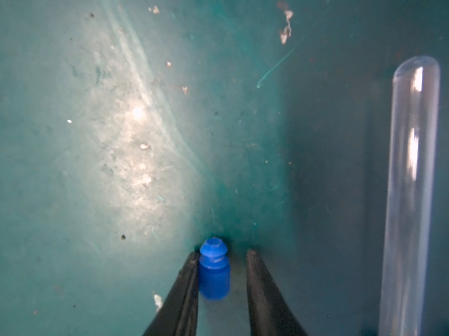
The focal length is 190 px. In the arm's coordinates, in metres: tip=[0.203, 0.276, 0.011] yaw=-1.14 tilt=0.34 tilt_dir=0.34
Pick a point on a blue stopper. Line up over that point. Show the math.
Blue stopper: at (214, 264)
Where the gripper would land: (220, 264)
Error right in the image ≈ -0.002 m
Error up in the image ≈ 0.007 m
Image right, in the arm's axes = (cos(yaw), sin(yaw)) = (cos(-1.14), sin(-1.14)) = (0.418, -0.909)
Image up, in the arm's axes = (-sin(yaw), cos(yaw)) = (0.909, 0.418)
Move = error right × image right + error up × image up = -0.002 × (0.418, -0.909) + 0.007 × (0.909, 0.418) = (0.006, 0.005) m
Goal = tip + move = (0.203, 0.276) + (0.006, 0.005) = (0.209, 0.281) m
Distance to move = √(0.006² + 0.005²) = 0.008 m
Lined up already (within 0.02 m)? 0.008 < 0.02, so yes
